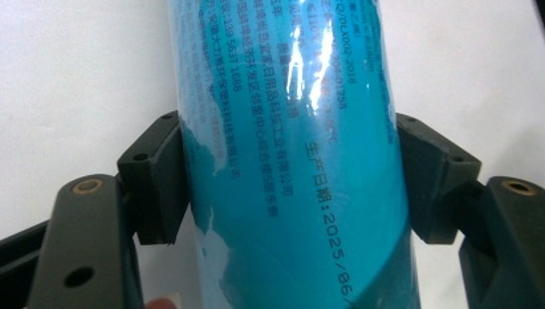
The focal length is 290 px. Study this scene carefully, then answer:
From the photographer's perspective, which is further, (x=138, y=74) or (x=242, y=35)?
(x=138, y=74)

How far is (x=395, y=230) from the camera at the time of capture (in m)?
0.077

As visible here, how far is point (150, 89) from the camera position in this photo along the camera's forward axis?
106 mm

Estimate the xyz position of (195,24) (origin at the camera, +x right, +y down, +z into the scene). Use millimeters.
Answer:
(-21, -35, 77)

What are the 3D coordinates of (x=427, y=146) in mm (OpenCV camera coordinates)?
(44, -2, 82)

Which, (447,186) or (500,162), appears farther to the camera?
(500,162)

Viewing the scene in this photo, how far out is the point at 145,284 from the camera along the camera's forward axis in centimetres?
10.5

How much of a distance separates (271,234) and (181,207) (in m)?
0.034

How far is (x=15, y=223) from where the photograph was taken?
89 millimetres

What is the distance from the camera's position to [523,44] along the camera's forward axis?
0.223 meters

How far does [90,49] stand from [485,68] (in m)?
0.237

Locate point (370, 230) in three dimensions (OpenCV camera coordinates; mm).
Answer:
(25, 19, 73)

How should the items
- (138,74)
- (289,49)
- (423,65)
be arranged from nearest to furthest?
(289,49) < (138,74) < (423,65)

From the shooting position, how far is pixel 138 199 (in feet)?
0.251

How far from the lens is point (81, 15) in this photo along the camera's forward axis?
9.7 centimetres

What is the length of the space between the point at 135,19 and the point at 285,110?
74mm

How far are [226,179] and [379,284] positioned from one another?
0.047 meters

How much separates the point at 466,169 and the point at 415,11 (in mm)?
134

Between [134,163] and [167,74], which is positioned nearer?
[134,163]

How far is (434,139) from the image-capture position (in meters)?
0.083

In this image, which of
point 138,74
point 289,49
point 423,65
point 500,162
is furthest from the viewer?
point 500,162

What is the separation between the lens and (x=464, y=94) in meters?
0.189

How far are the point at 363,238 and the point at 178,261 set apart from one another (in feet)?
0.244
